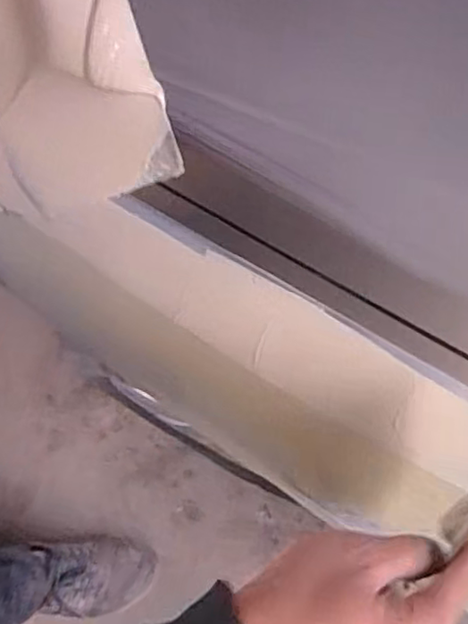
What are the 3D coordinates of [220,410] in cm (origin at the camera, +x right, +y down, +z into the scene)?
(-0.8, 7.6, 54.1)

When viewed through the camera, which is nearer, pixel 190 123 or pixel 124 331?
pixel 190 123

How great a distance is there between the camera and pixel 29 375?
4.660ft

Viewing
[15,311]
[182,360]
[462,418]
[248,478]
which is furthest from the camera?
[15,311]

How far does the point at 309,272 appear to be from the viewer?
1.546 feet

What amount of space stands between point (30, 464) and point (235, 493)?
16.73 inches

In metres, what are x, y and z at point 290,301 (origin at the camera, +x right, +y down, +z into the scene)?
(0.047, -0.012, 0.479)

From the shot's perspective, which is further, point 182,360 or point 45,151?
point 182,360

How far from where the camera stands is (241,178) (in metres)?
0.48

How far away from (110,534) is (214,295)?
0.96 m

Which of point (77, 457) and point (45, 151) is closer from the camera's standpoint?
point (45, 151)

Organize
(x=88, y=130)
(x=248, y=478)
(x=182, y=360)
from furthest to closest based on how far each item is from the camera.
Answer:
(x=248, y=478), (x=182, y=360), (x=88, y=130)

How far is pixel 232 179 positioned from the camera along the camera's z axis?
479mm

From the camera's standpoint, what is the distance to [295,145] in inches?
18.22

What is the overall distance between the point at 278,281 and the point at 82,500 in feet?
3.31

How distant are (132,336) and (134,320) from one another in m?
0.02

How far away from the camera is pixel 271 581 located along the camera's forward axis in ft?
1.22

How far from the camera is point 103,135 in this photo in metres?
0.24

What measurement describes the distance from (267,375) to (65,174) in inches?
11.43

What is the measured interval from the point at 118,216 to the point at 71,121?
26.0 centimetres

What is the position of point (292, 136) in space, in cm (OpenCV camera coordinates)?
(4.8, -14.3, 46.1)

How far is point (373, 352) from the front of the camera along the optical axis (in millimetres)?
467

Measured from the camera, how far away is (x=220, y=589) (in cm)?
39.1
